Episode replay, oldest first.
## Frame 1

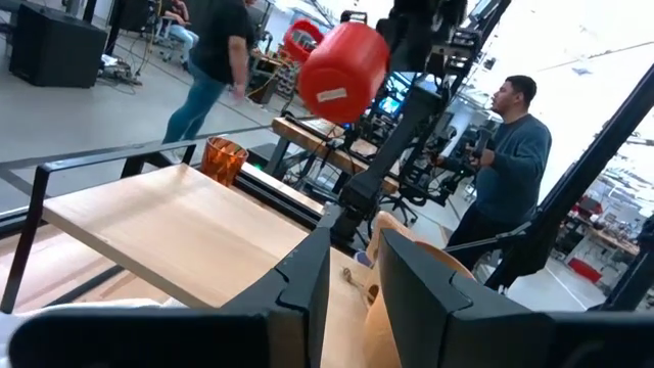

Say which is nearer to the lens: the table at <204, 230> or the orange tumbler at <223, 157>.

the table

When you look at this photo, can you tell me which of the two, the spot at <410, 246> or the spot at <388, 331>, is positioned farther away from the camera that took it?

the spot at <388, 331>

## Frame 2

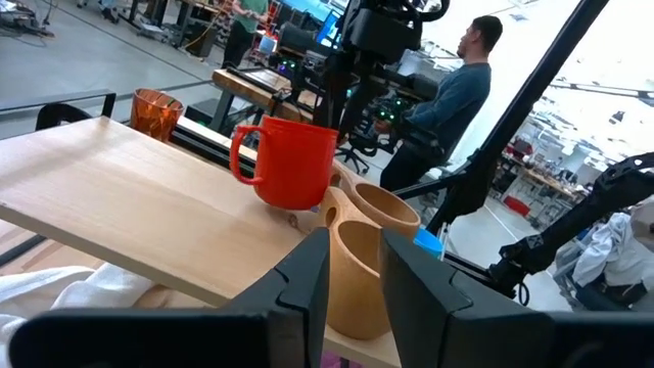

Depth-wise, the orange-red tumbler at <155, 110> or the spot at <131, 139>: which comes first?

the spot at <131, 139>

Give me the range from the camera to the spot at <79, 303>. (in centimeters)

roughly 29.5 cm

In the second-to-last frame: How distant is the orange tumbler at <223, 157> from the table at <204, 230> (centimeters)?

roughly 38.7 cm

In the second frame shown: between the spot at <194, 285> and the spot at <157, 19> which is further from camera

the spot at <157, 19>

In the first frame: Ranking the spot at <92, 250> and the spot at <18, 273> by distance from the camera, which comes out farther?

the spot at <92, 250>

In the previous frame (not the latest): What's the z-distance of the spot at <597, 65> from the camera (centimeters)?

roughly 384.9 cm

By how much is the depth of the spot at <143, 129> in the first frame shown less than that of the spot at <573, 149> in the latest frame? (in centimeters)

105.4 cm

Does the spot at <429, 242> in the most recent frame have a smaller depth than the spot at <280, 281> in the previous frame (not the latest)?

nope

